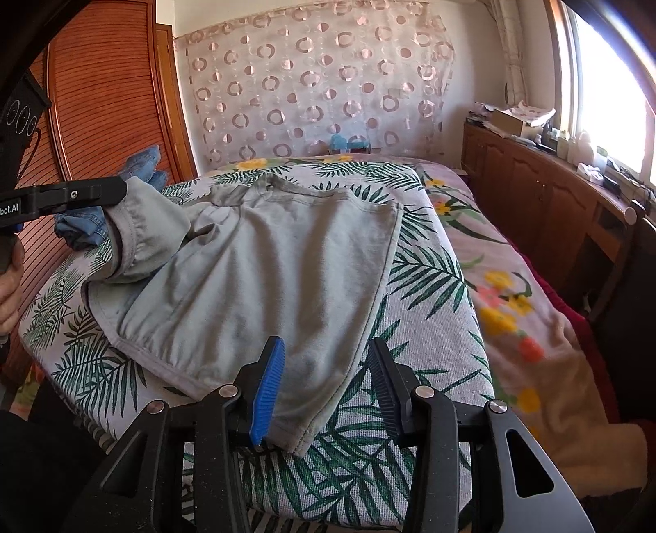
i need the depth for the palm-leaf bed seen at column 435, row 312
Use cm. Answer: 14.8
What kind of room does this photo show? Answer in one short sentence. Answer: It shows a bedroom.
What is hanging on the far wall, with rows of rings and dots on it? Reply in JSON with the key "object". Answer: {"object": "curtain"}
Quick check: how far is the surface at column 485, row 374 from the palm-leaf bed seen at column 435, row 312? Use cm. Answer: 4.7
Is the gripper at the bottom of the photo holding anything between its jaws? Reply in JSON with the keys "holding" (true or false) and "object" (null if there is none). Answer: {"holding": false, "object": null}
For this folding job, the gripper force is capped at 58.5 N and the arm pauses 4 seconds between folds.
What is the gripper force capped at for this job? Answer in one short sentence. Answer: The gripper force is capped at 58.5 N.
